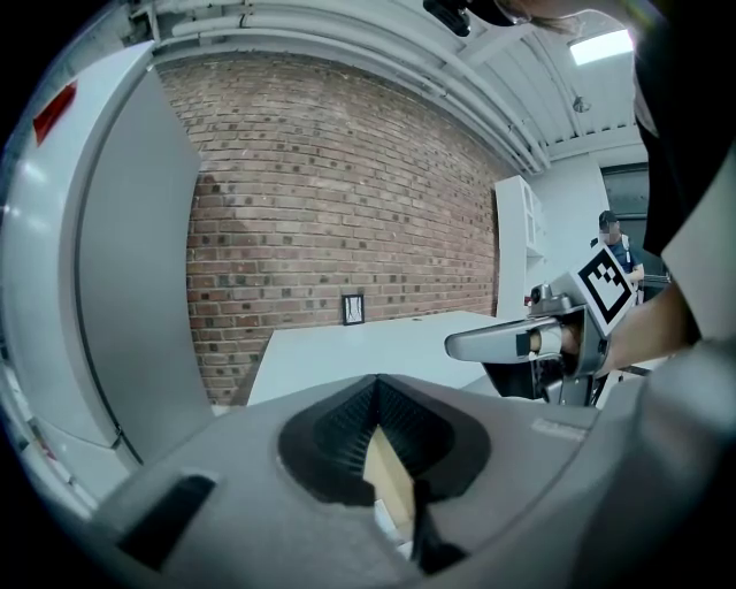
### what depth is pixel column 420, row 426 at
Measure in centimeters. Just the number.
6.8

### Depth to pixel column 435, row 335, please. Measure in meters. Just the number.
0.714

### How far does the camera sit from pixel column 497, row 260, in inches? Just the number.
57.9

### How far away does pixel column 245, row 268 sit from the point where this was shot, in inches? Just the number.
25.9

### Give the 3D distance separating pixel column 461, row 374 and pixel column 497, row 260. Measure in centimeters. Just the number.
155.3

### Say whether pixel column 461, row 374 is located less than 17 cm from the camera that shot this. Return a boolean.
False

